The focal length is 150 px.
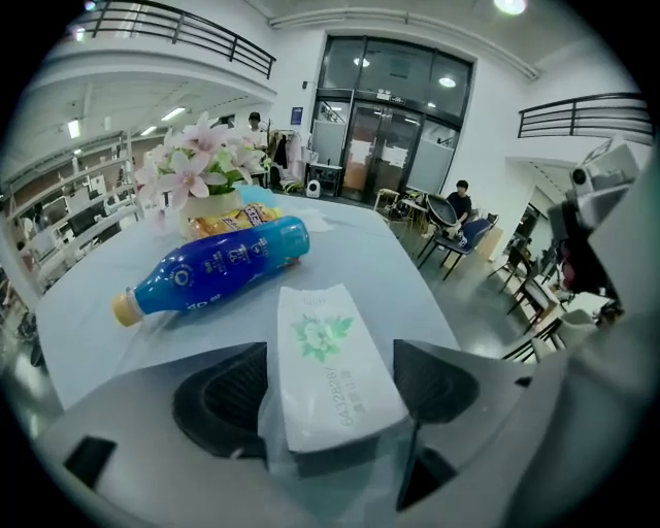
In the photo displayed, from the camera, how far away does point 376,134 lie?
2947mm

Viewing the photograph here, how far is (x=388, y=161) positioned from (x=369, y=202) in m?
1.135

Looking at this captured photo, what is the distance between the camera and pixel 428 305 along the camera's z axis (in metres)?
0.193

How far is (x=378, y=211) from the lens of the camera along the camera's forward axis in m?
1.947

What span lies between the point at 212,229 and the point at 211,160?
0.302ft

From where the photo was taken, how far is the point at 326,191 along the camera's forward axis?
3940 mm

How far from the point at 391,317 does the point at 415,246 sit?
244.7 centimetres

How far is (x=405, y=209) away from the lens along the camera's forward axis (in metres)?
1.848

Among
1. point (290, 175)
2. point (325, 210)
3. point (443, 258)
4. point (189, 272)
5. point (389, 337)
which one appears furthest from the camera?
point (290, 175)

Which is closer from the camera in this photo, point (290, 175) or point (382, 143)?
point (382, 143)

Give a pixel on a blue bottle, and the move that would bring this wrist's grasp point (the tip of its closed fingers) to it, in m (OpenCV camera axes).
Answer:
(221, 263), offset (-0.106, -0.055, 0.009)

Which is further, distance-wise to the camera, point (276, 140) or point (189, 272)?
point (276, 140)

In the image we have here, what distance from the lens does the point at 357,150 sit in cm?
326.8

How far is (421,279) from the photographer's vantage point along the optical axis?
0.241 meters

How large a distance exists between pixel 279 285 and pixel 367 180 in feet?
13.672

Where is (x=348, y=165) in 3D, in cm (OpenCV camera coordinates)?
(37.5, -253.1, 353.0)

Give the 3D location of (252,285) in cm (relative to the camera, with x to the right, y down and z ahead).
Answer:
(-9.6, 2.3, 17.3)

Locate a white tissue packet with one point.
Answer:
(330, 361)

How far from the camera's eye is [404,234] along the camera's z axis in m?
2.591
